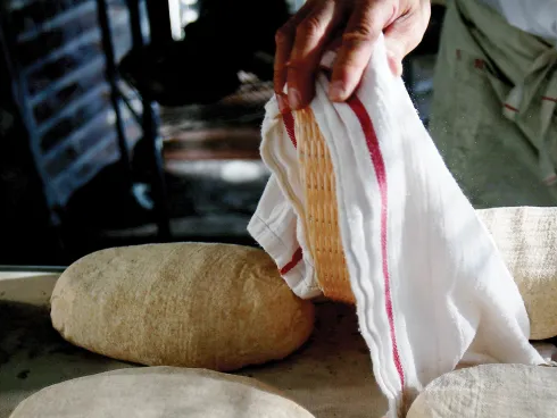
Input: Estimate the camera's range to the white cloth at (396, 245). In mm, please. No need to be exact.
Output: Somewhere near 955mm.
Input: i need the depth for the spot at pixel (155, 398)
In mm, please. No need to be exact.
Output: Roughly 933mm from the viewpoint.
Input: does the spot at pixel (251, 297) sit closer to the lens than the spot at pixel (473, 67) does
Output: Yes
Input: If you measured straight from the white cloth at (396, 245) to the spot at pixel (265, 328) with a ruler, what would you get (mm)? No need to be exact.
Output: 192mm or so.
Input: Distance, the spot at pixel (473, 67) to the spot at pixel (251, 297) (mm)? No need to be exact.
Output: Approximately 478mm.
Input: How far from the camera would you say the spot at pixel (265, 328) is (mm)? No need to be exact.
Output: 1075mm or so.
